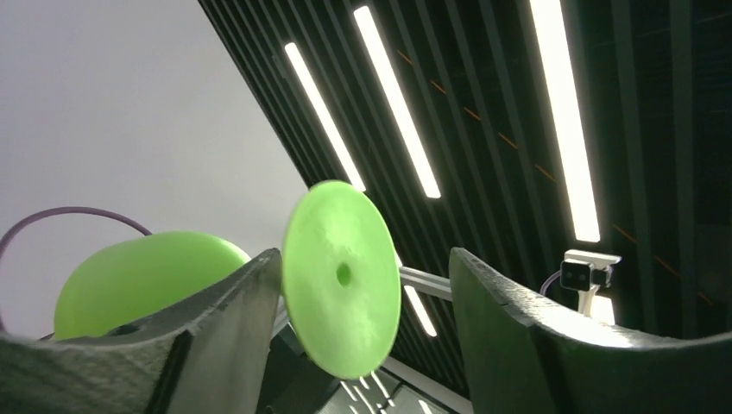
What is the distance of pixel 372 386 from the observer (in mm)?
4016

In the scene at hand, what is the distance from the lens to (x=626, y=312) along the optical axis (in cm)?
195.4

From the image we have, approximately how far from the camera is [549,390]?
66 millimetres

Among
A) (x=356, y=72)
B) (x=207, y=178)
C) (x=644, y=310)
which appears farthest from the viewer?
(x=356, y=72)

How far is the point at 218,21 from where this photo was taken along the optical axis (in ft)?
9.487

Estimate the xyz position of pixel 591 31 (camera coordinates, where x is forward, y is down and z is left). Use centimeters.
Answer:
(140.8, -67.5, -83.9)

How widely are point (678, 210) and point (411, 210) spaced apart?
1497 millimetres

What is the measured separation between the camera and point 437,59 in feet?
5.996

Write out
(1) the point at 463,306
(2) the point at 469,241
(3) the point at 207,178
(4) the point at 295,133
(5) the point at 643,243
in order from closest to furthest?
1. (1) the point at 463,306
2. (3) the point at 207,178
3. (5) the point at 643,243
4. (2) the point at 469,241
5. (4) the point at 295,133

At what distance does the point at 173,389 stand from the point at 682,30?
1.674m

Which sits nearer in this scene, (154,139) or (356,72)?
(154,139)

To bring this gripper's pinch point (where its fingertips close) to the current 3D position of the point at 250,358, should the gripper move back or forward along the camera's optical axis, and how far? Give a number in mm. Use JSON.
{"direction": "back", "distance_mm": 44}

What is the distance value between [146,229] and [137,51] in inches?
13.19

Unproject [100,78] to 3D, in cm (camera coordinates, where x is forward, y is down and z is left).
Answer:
(65.3, -22.9, 48.0)

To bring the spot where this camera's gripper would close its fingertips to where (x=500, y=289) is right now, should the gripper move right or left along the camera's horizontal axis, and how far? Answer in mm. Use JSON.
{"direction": "right", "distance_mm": 36}

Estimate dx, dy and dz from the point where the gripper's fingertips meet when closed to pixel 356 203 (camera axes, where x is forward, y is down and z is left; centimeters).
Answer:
(0.9, -2.1, 0.4)

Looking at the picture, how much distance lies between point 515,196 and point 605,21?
88.8 centimetres

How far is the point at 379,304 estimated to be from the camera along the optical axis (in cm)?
15.7

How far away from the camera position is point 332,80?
2474mm

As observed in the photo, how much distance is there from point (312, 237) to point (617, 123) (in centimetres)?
176.6

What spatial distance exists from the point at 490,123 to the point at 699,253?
1.065m

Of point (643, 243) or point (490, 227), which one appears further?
point (490, 227)

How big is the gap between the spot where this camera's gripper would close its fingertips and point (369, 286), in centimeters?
1.6

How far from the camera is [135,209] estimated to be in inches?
27.61

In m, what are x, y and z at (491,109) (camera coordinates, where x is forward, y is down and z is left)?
(1.823, -0.486, -0.586)

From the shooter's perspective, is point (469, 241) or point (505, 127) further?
point (469, 241)

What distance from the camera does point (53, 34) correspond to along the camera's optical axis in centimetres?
61.0
